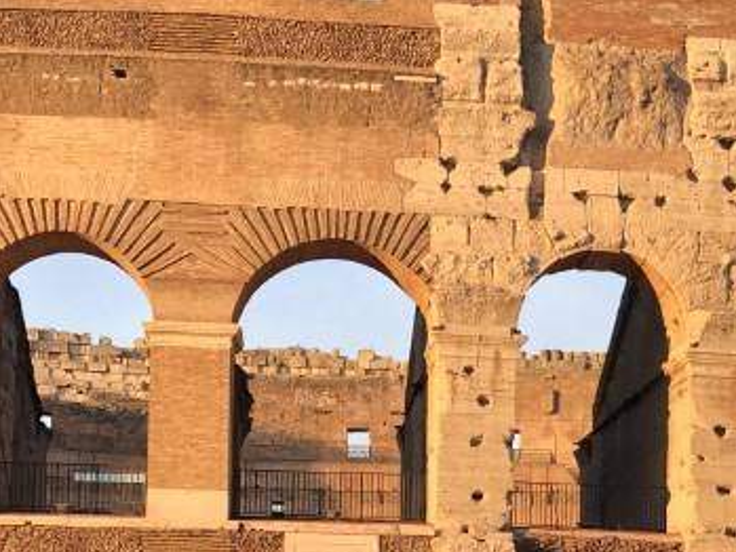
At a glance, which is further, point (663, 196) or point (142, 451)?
point (142, 451)

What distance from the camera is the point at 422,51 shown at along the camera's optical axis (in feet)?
64.6

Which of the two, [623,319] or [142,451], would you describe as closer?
[623,319]

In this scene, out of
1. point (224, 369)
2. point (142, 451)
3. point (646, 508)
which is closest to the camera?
point (224, 369)

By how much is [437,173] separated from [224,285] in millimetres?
1822

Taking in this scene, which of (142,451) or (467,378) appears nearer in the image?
(467,378)

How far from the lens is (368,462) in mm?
35505

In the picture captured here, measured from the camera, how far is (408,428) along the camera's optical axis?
2608 centimetres

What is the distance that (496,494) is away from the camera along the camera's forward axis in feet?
62.5

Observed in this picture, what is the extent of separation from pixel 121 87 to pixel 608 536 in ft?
16.3

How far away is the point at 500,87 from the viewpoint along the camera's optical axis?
1954cm

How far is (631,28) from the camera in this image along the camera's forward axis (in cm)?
1992

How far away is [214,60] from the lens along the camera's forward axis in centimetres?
1948

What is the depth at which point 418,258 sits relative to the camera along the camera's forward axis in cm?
1931

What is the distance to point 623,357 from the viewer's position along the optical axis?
963 inches

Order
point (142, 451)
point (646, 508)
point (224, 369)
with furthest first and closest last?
point (142, 451), point (646, 508), point (224, 369)

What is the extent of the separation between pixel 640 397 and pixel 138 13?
251 inches

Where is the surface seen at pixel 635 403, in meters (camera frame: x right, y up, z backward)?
(2.45, -1.17, -23.44)

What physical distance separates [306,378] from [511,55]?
16595mm

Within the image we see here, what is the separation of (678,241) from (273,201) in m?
3.09

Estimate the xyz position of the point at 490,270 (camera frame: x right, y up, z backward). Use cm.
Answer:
(92, 4, -1929)

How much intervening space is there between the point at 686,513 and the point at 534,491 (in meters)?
12.6

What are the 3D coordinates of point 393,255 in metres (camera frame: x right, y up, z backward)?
(0.19, 0.15, -19.35)
